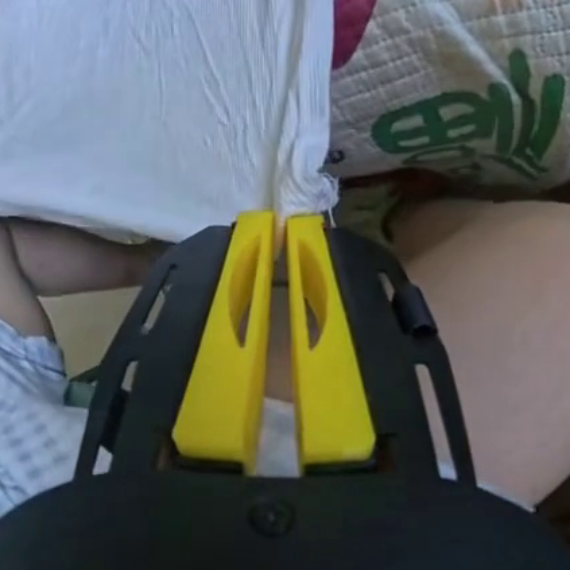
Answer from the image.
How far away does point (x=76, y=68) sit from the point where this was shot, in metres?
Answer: Approximately 0.223 m.
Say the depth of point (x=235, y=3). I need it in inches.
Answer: Approximately 6.3 in.
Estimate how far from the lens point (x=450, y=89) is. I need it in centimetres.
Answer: Approximately 15.9 cm.
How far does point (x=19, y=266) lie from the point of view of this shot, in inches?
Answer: Approximately 14.4 in.
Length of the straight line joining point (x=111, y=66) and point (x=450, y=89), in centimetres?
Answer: Approximately 21.2 cm.
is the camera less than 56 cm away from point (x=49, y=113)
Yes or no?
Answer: Yes.
